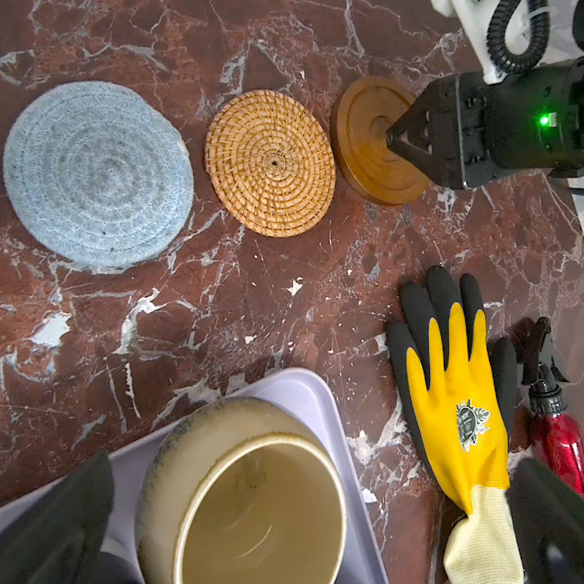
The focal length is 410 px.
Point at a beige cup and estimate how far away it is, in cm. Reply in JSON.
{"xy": [240, 508], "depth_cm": 25.3}
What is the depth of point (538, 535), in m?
0.083
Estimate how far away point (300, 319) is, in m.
0.311
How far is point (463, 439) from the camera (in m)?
0.341
